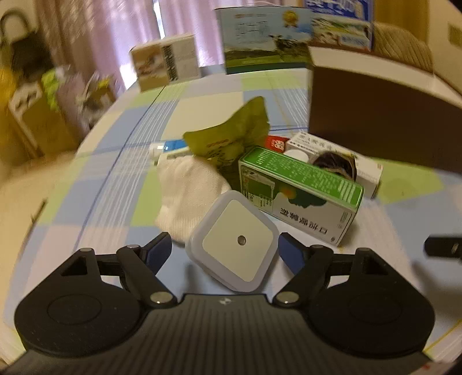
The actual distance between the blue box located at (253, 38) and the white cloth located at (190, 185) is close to 51.0 cm.
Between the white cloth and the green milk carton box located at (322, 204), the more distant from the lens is the white cloth.
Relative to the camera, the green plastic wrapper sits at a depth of 19.4 cm.
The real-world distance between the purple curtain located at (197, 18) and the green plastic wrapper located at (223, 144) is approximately 145.4 cm.
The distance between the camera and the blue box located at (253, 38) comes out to 48.9 cm.
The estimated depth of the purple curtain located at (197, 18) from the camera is 113.7 cm.
